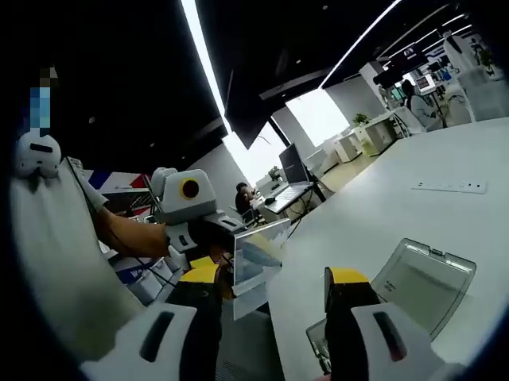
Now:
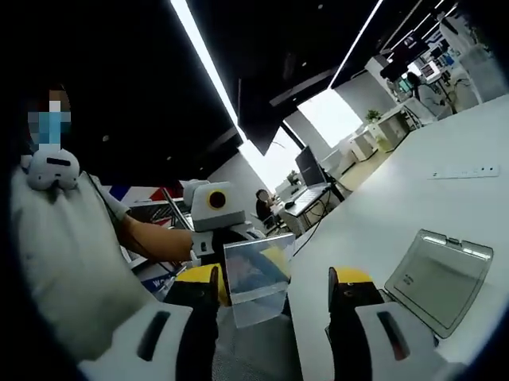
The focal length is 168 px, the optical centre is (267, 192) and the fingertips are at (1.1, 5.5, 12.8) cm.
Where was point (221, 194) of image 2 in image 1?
[195, 182]
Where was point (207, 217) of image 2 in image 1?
[180, 208]
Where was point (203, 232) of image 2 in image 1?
[177, 224]
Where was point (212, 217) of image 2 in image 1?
[185, 208]
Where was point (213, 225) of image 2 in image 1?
[186, 216]
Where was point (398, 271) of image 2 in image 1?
[380, 277]
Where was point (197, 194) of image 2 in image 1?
[169, 183]
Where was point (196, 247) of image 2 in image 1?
[174, 241]
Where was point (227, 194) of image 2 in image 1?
[200, 183]
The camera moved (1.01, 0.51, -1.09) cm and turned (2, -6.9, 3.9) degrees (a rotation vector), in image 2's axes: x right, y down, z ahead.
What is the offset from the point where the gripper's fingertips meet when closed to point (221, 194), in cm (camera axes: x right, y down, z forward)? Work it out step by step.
In image 1: (195, 182)
Lens distortion: small
Without the rotation = (195, 182) rotated by (-2, 6.9, -3.9) degrees = (218, 192)
Disparity in x = 218 - 221 = -3 px, too small to triangulate
Depth ~ 21.7 cm
Right of the camera ~ -6.1 cm
Down from the camera ~ 0.2 cm
Offset = (right, down, depth) - fingertips = (-6.1, 0.2, 21.7) - (1.1, 5.5, 12.8) = (-7.2, -5.3, 8.9) cm
Between the fingers? no
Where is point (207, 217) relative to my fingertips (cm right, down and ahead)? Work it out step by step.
In image 1: (180, 208)
Lens distortion: small
Without the rotation = (180, 208) rotated by (-2, 6.9, -3.9) degrees = (205, 218)
Disparity in x = 205 - 207 = -2 px, too small to triangulate
Depth ~ 21.3 cm
Right of the camera ~ -8.0 cm
Down from the camera ~ 3.4 cm
Offset = (right, down, depth) - fingertips = (-8.0, 3.4, 21.3) - (1.1, 5.5, 12.8) = (-9.1, -2.1, 8.5) cm
Between the fingers? no
